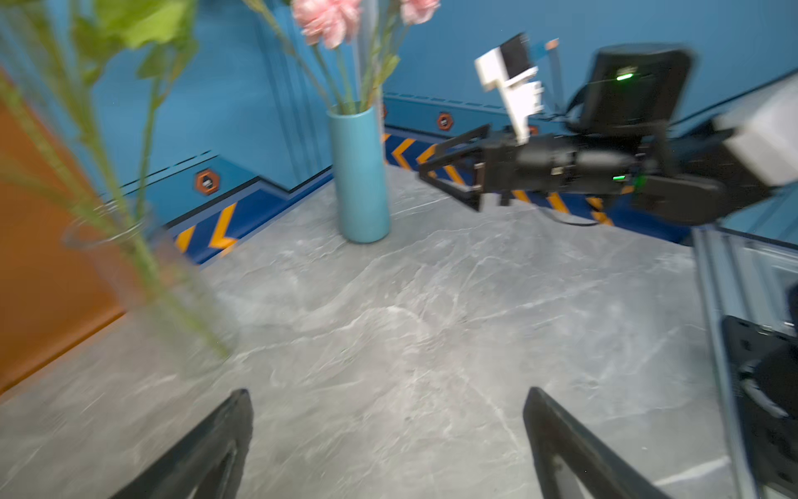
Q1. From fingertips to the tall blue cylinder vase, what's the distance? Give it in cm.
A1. 38

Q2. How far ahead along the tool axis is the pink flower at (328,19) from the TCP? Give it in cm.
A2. 31

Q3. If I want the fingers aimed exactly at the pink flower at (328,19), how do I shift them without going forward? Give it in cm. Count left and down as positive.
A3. +6, -15

